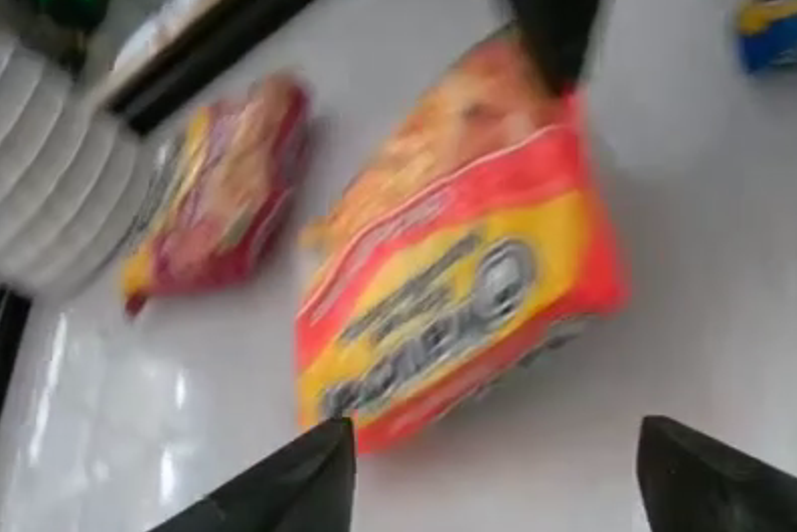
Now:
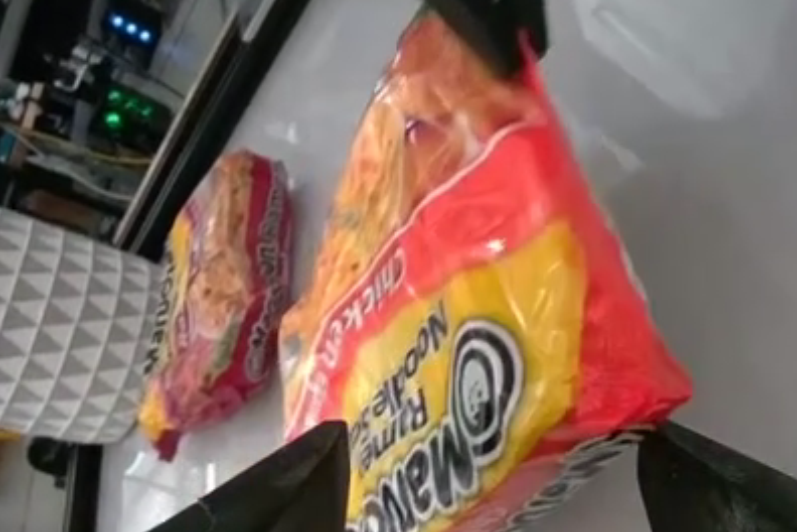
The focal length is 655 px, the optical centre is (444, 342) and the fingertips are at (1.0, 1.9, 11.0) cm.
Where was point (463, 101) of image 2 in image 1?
[515, 105]
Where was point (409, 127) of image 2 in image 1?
[467, 112]
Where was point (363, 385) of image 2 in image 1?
[391, 278]
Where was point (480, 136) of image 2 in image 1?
[526, 128]
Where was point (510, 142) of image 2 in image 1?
[549, 136]
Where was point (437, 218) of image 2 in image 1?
[481, 175]
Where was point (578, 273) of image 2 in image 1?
[587, 229]
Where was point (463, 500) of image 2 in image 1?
[470, 353]
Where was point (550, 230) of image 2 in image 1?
[570, 195]
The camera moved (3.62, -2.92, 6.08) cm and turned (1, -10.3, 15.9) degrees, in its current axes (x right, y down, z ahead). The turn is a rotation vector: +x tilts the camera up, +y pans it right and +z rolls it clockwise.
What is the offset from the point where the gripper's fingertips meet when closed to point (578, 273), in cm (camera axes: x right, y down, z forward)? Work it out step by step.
In image 1: (587, 229)
Lens distortion: small
With the camera's turn undone = (587, 229) rotated by (-1, 10.3, -15.9) degrees = (677, 182)
Disparity in x = 677 - 578 = 99 px
Pixels from centre = 677 - 444 = 233 px
Depth = (focal length · move right - pixels from centre · move ahead) / disparity = (655 · 3.62 - 233 · 6.08) / 99 = (2371.1 - 1416.64) / 99 = 954.46 / 99 = 9.6 cm
Right of the camera = (x - centre x) · depth / focal length = (578 - 444) · 9.6 / 655 = 2.0 cm
Down from the camera = (y - centre y) · depth / focal length = (273 - 342) · 9.6 / 655 = -1.0 cm
Offset = (right, down, depth) - fingertips = (2.0, -1.0, 9.6) - (1.0, 1.9, 11.0) = (1.0, -2.9, -1.4) cm
If I closed now, would that point be between the fingertips? no
